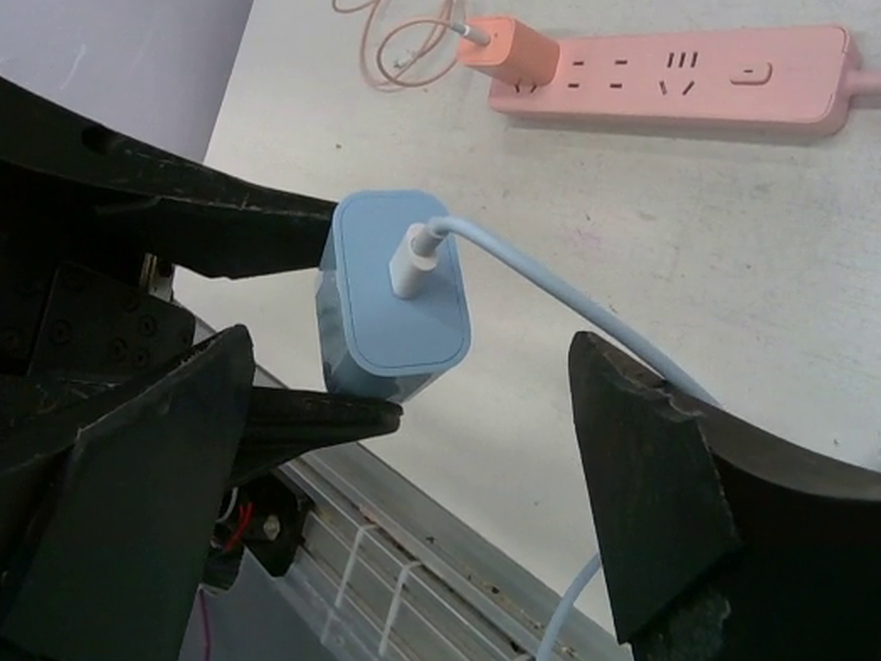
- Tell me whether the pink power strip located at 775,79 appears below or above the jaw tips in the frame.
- The pink power strip located at 775,79 appears above the jaw tips in the frame.
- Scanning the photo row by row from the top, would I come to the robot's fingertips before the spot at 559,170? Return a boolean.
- False.
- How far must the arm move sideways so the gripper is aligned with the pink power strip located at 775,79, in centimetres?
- 15.8cm right, more or less.
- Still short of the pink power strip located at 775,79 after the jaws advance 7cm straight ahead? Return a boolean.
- True
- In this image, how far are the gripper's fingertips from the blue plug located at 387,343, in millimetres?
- Close to 13mm.
